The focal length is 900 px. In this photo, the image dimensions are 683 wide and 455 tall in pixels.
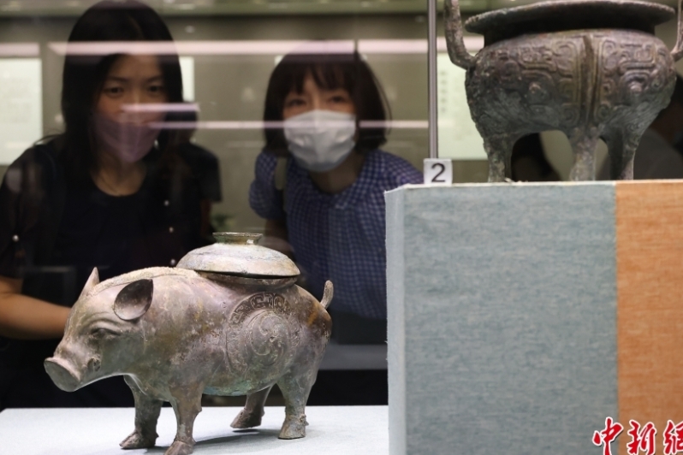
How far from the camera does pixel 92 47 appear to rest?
141 inches

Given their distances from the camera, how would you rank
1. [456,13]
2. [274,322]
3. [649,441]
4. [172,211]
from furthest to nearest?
1. [172,211]
2. [274,322]
3. [456,13]
4. [649,441]

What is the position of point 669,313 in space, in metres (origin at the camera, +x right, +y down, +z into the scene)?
(0.69, 0.18, 1.87)

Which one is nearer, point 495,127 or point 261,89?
point 495,127

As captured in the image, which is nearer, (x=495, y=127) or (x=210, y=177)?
(x=495, y=127)

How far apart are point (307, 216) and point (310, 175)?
0.16 metres

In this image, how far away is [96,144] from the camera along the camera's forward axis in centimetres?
355

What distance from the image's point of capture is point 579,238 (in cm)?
189

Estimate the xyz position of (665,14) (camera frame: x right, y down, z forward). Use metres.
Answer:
(0.78, -0.51, 2.15)

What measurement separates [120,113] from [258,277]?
128 centimetres

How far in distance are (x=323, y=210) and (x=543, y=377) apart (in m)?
1.80

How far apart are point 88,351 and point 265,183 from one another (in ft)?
4.38

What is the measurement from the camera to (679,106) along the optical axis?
3.53 metres

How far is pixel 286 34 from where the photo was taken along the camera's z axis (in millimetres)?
3617

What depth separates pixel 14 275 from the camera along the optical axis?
11.7 feet

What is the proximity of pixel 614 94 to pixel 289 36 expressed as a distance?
1.82m

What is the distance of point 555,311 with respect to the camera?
6.20 feet

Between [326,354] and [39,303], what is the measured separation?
115cm

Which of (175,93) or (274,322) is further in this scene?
(175,93)

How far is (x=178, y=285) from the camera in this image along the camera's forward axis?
254 cm

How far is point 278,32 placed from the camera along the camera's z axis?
362 centimetres

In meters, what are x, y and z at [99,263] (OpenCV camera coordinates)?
(-0.95, 0.14, 3.52)

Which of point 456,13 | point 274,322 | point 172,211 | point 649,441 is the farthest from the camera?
point 172,211
